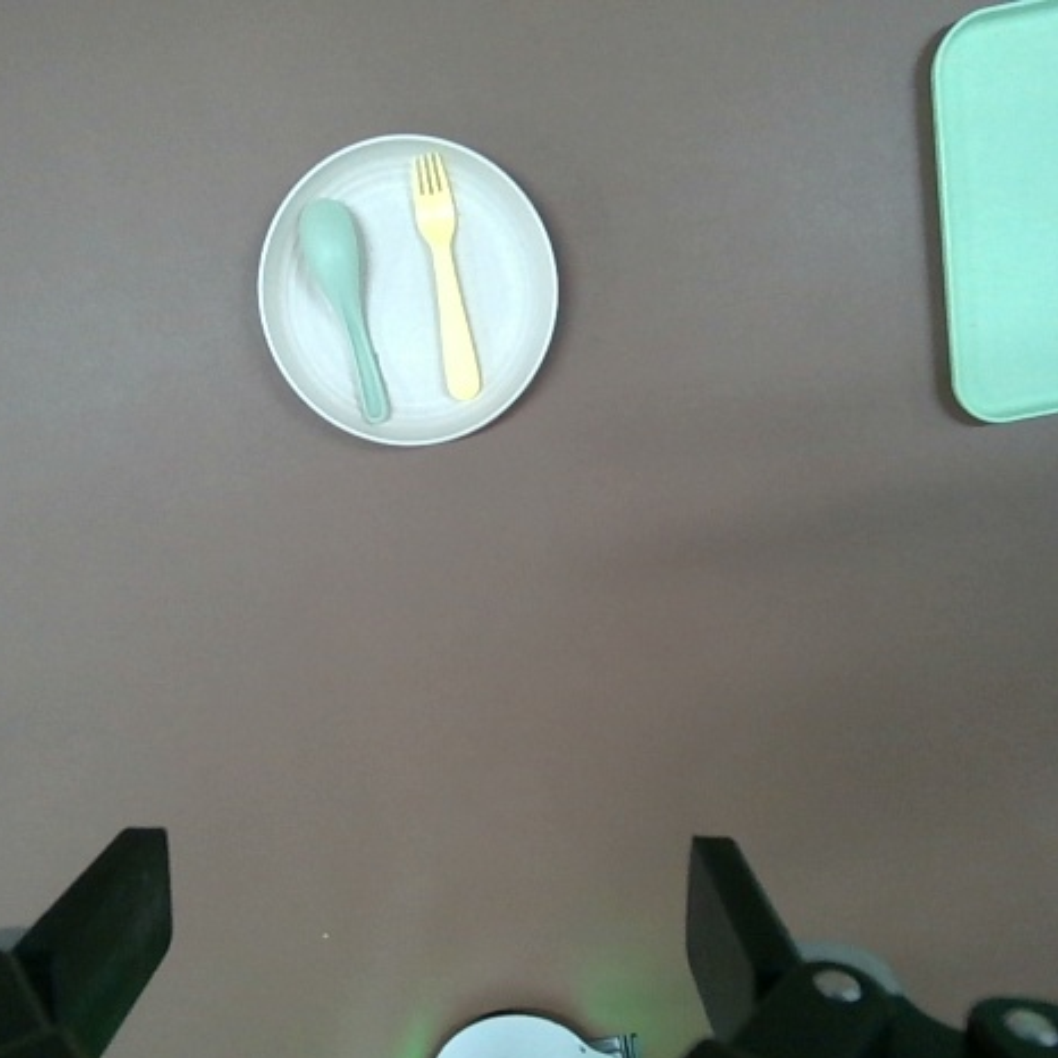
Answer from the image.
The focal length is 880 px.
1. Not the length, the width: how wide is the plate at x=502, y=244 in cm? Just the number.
20.0
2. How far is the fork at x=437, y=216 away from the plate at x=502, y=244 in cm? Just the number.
4.7
